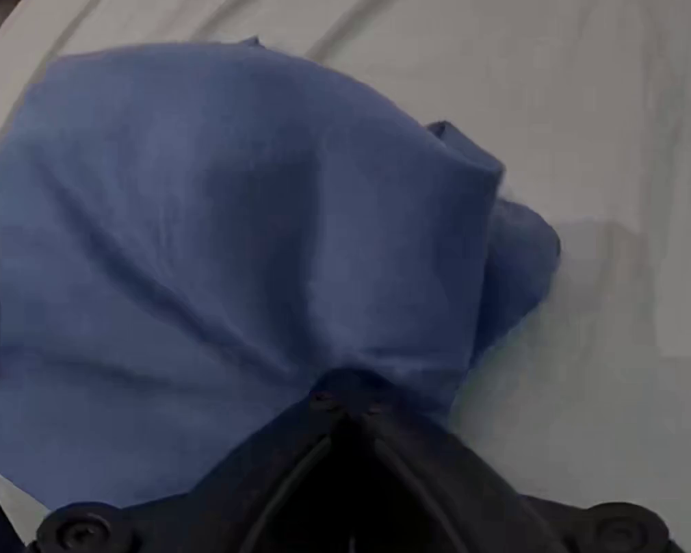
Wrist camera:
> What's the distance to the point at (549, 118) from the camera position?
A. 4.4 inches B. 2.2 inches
A.
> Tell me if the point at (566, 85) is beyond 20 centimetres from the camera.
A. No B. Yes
A.
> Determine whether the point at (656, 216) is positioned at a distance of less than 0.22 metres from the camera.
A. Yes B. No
A.
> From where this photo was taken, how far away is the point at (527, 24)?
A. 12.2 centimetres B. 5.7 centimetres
A.
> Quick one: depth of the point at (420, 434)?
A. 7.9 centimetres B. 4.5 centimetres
A.
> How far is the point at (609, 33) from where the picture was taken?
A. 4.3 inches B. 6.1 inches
A.
